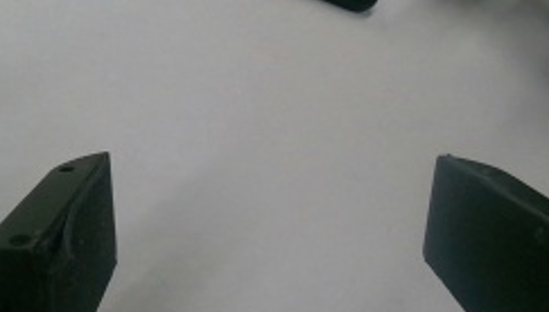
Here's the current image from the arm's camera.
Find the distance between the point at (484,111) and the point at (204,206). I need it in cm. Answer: approximately 17.3 cm
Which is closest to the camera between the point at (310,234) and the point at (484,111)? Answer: the point at (310,234)
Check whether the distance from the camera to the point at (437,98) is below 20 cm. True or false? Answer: false
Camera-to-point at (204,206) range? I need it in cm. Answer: approximately 16.7 cm
